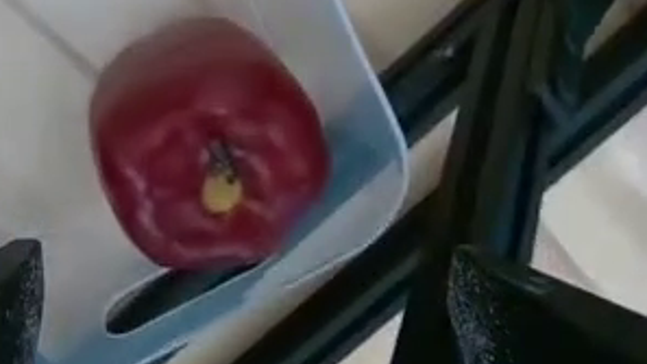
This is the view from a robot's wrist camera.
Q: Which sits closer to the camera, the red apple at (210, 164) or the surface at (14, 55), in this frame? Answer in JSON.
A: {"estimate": "red apple at (210, 164)"}
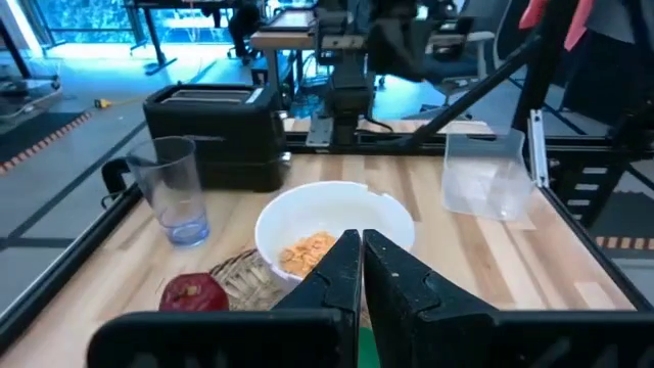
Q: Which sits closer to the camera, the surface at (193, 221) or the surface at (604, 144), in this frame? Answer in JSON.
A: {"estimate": "surface at (193, 221)"}
